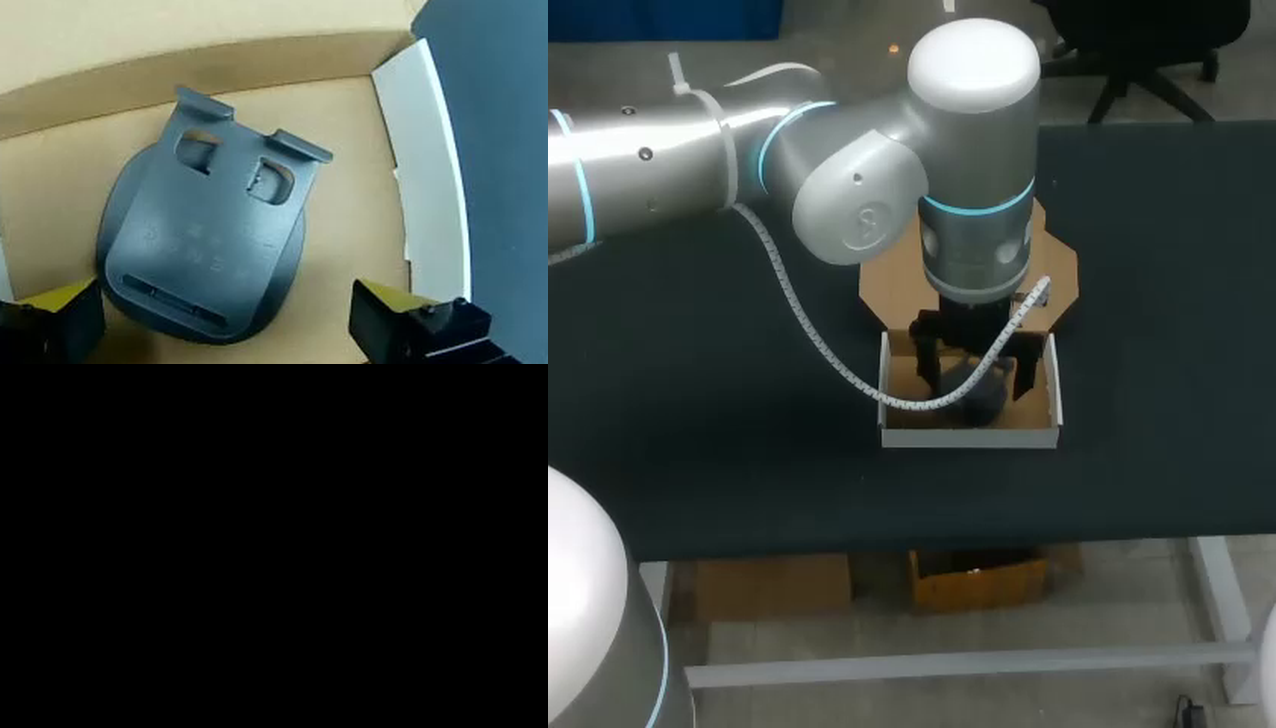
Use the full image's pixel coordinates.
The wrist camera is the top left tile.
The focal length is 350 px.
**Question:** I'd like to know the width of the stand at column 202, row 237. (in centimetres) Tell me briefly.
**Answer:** Something like 8.6 cm.

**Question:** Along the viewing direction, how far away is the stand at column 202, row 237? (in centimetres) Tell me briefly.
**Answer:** The stand at column 202, row 237 sits about 13.3 cm away.

